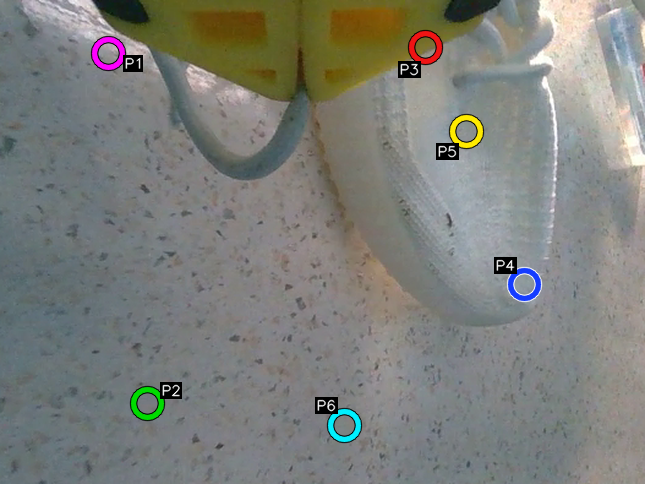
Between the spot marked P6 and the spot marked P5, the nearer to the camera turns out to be the spot marked P6.
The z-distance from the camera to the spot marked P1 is 13.3 centimetres.
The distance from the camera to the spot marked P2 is 12.9 centimetres.
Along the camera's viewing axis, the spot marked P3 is 7.2 centimetres out.
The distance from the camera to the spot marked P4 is 20.5 centimetres.
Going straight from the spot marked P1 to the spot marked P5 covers 15.5 centimetres.
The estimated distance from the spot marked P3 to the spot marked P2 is 11.3 centimetres.
